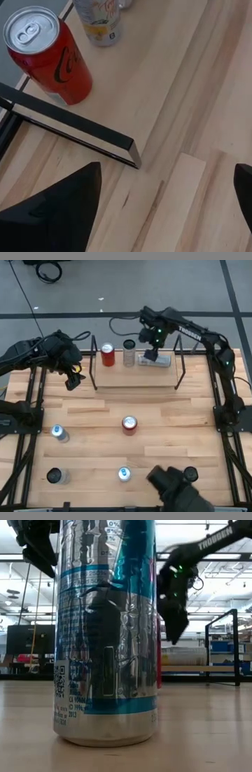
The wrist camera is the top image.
How wide must the gripper open to fit around the red can near (48, 55) (mm)?
Answer:
Around 62mm.
Whats the length of the red can near (48, 55)
Report lengths in mm.
Answer:
Around 123mm.
what is distance of the red can near (48, 55) to the camera
Report lengths in mm.
Answer:
Around 227mm.
